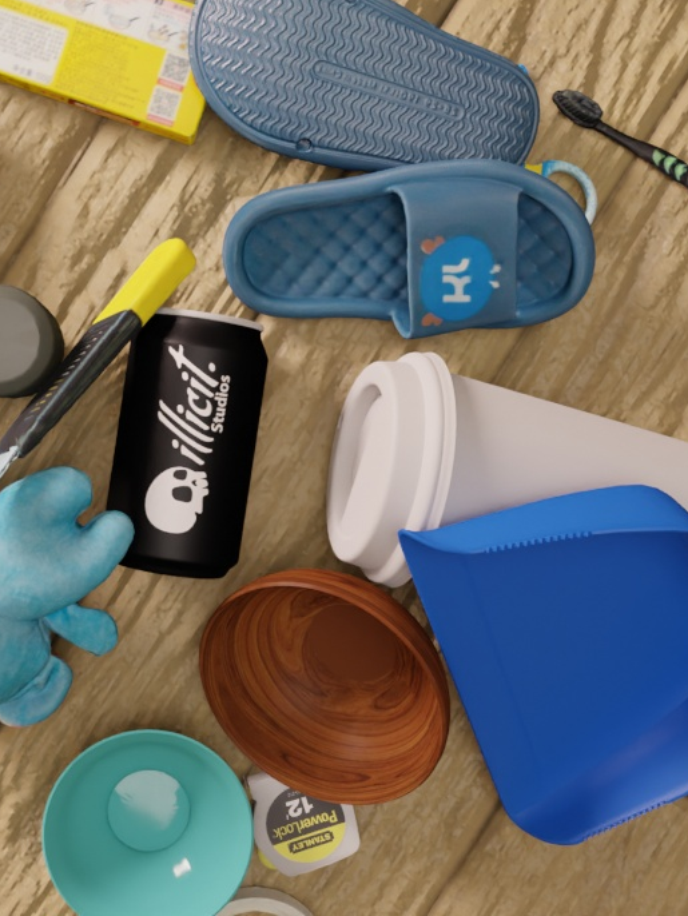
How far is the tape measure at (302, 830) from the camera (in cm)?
74.2
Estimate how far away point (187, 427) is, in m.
0.664
